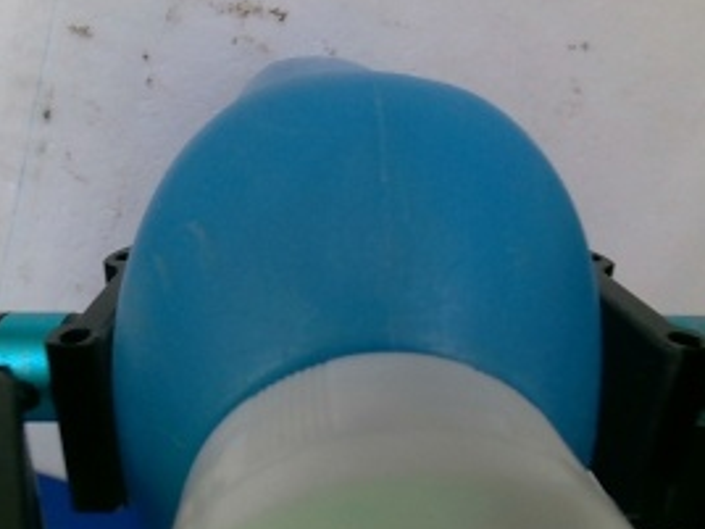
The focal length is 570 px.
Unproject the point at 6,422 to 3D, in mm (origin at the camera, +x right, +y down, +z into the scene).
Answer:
(-40, 18, 63)

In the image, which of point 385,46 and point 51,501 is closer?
point 385,46

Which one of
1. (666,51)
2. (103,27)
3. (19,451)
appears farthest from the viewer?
(666,51)

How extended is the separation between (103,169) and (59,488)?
0.144 metres

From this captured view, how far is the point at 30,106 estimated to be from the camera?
195 mm

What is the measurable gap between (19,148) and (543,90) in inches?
7.58

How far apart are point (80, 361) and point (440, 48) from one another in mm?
172

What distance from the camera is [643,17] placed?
0.688ft

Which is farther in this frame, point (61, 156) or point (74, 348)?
point (61, 156)

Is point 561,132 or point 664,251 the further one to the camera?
point 664,251

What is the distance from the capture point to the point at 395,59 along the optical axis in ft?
0.671

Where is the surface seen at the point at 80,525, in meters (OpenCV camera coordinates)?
(-0.115, 0.110, 0.229)

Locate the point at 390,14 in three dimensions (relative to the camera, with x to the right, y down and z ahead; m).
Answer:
(0.013, -0.087, 0.199)

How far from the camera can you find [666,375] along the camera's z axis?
79 mm

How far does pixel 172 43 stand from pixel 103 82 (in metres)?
0.028

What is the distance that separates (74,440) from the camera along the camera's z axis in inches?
3.06

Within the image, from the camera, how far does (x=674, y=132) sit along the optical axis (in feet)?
0.736

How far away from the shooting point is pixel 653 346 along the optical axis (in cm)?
8.1

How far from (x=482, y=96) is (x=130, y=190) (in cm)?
13.5

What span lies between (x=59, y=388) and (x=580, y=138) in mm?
202

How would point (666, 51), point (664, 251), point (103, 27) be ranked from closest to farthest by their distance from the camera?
1. point (103, 27)
2. point (666, 51)
3. point (664, 251)

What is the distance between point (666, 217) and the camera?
0.235 meters

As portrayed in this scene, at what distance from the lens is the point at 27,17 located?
186 millimetres
